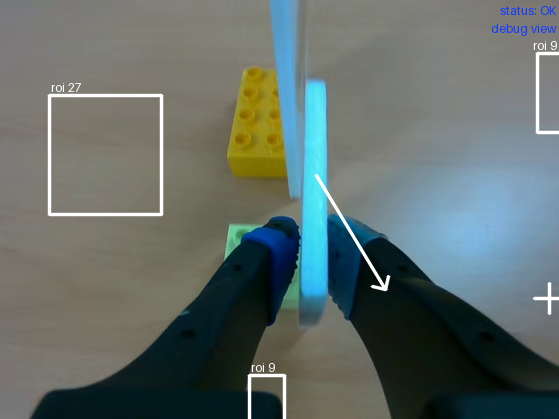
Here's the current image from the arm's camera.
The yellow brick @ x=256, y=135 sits 16.9cm from the camera.
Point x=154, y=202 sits 17.7cm from the camera.
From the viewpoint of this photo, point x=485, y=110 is 18.9cm away.
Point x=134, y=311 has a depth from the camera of 15.4cm.
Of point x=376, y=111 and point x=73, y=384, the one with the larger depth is point x=376, y=111.
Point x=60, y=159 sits 19.3cm from the camera.
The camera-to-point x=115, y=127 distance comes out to 20.0cm.
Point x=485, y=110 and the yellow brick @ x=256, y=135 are 12.9cm apart.
